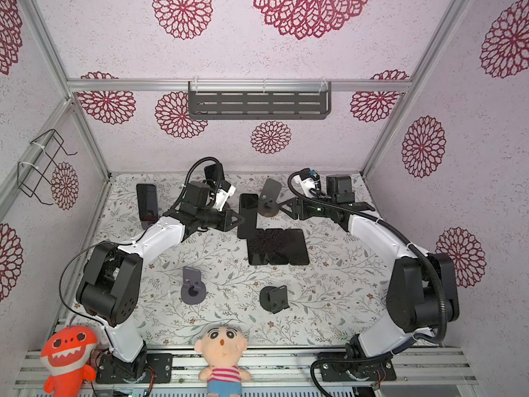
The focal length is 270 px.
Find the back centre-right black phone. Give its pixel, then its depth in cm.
(297, 252), 98.2 cm
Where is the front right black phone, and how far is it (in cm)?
(297, 253), 98.1 cm
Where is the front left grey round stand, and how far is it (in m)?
(193, 290), 0.847 m
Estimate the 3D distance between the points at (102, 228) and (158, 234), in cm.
57.3
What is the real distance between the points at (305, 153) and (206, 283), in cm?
70.6
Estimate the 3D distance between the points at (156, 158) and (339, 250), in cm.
83.1
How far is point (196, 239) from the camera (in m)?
1.028
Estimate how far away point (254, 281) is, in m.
0.922
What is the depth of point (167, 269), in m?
0.950
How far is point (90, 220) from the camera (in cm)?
114.2
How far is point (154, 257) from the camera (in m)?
0.574
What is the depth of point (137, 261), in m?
0.482
